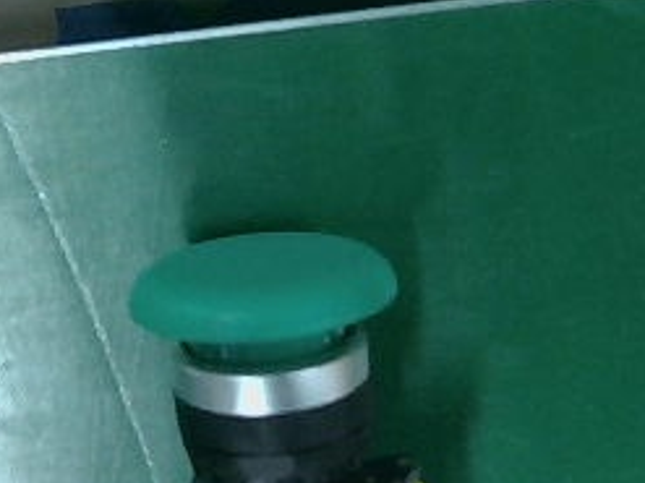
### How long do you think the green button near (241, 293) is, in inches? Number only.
1.6

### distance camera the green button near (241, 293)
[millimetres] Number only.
174

